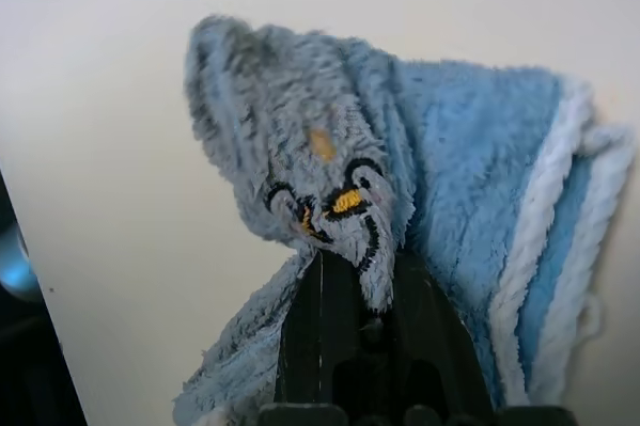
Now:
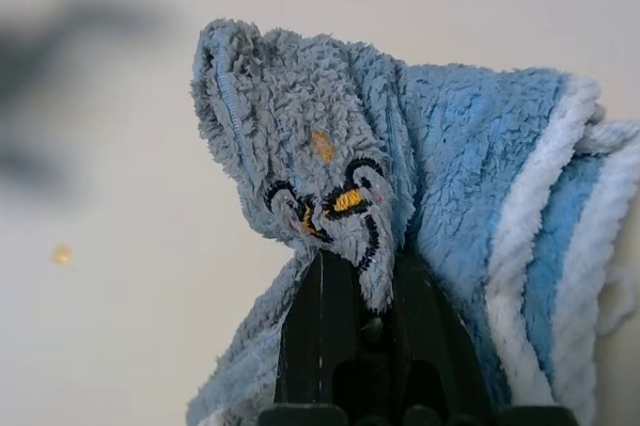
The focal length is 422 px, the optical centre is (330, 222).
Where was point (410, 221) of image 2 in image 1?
moved
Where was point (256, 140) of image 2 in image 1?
moved
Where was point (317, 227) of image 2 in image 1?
moved
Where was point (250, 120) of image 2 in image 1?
moved
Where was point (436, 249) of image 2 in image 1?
moved
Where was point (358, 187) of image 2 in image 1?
moved
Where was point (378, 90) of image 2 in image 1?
moved
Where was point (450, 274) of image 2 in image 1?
moved
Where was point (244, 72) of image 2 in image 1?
moved
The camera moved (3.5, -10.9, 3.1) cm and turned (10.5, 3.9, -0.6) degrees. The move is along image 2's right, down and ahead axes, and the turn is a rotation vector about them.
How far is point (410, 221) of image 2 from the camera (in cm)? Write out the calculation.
In image 1: it moved, so can't triangulate
Depth by eye ≈ 12.0 cm
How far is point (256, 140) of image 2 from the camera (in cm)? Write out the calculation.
In image 1: it moved, so can't triangulate
Depth by eye ≈ 10.9 cm
